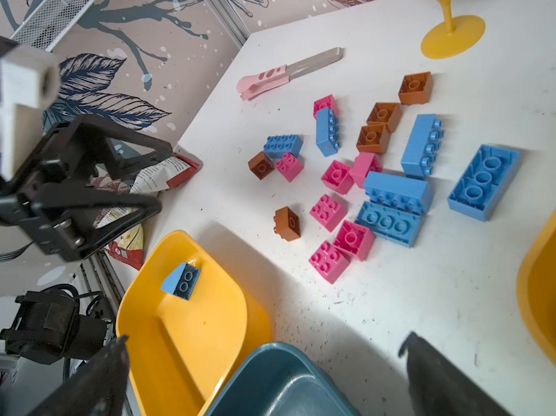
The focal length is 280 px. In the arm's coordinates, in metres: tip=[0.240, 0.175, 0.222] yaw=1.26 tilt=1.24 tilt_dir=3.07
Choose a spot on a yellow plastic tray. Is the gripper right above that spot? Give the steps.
Yellow plastic tray: at (193, 339)
Going straight down, the gripper lands at: (409, 402)
Error right in the image ≈ -0.264 m
Error up in the image ≈ 0.081 m
Image right, in the arm's axes = (cos(yaw), sin(yaw)) = (cos(1.26), sin(1.26)) = (0.306, 0.952)
Image up, in the arm's axes = (-sin(yaw), cos(yaw)) = (-0.952, 0.306)
Move = error right × image right + error up × image up = -0.264 × (0.306, 0.952) + 0.081 × (-0.952, 0.306) = (-0.158, -0.227) m
Goal = tip + move = (0.240, 0.175) + (-0.158, -0.227) = (0.082, -0.052) m
Distance to move = √((-0.158)² + (-0.227)²) = 0.277 m
Lined up (within 0.02 m)? 0.277 ≥ 0.02, so no
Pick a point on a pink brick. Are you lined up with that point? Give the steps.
Pink brick: at (328, 261)
Going straight down, the gripper lands at: (409, 402)
Error right in the image ≈ -0.043 m
Error up in the image ≈ 0.123 m
Image right, in the arm's axes = (cos(yaw), sin(yaw)) = (cos(1.26), sin(1.26)) = (0.306, 0.952)
Image up, in the arm's axes = (-sin(yaw), cos(yaw)) = (-0.952, 0.306)
Move = error right × image right + error up × image up = -0.043 × (0.306, 0.952) + 0.123 × (-0.952, 0.306) = (-0.130, -0.003) m
Goal = tip + move = (0.240, 0.175) + (-0.130, -0.003) = (0.110, 0.172) m
Distance to move = √((-0.130)² + (-0.003)²) = 0.130 m
Lined up (within 0.02 m)? 0.130 ≥ 0.02, so no
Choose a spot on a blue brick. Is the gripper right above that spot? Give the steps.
Blue brick: at (480, 188)
Going straight down, the gripper lands at: (409, 402)
Error right in the image ≈ 0.114 m
Error up in the image ≈ 0.142 m
Image right, in the arm's axes = (cos(yaw), sin(yaw)) = (cos(1.26), sin(1.26)) = (0.306, 0.952)
Image up, in the arm's axes = (-sin(yaw), cos(yaw)) = (-0.952, 0.306)
Move = error right × image right + error up × image up = 0.114 × (0.306, 0.952) + 0.142 × (-0.952, 0.306) = (-0.100, 0.152) m
Goal = tip + move = (0.240, 0.175) + (-0.100, 0.152) = (0.140, 0.327) m
Distance to move = √((-0.100)² + 0.152²) = 0.182 m
Lined up (within 0.02 m)? 0.182 ≥ 0.02, so no
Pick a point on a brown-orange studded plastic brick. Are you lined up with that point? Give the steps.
Brown-orange studded plastic brick: at (416, 83)
Going straight down, the gripper lands at: (409, 402)
Error right in the image ≈ 0.115 m
Error up in the image ≈ 0.307 m
Image right, in the arm's axes = (cos(yaw), sin(yaw)) = (cos(1.26), sin(1.26)) = (0.306, 0.952)
Image up, in the arm's axes = (-sin(yaw), cos(yaw)) = (-0.952, 0.306)
Move = error right × image right + error up × image up = 0.115 × (0.306, 0.952) + 0.307 × (-0.952, 0.306) = (-0.257, 0.203) m
Goal = tip + move = (0.240, 0.175) + (-0.257, 0.203) = (-0.017, 0.378) m
Distance to move = √((-0.257)² + 0.203²) = 0.328 m
Lined up (within 0.02 m)? 0.328 ≥ 0.02, so no
